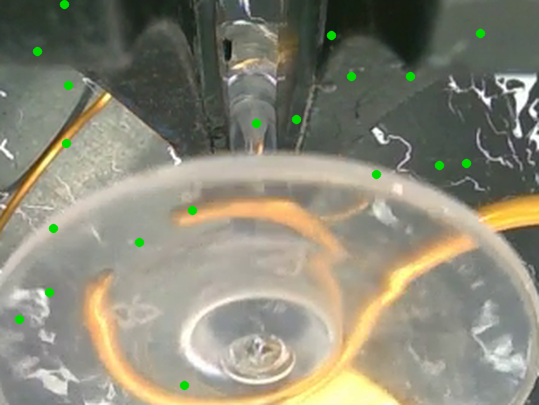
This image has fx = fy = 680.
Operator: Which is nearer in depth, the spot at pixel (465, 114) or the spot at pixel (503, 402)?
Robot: the spot at pixel (503, 402)
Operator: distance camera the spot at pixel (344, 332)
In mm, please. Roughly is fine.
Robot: 101 mm
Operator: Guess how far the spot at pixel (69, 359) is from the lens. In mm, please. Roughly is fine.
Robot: 93 mm
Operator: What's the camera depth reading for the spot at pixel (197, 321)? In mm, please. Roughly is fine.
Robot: 97 mm
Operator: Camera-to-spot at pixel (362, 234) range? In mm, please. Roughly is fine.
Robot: 89 mm
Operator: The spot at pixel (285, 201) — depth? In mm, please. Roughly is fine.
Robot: 85 mm
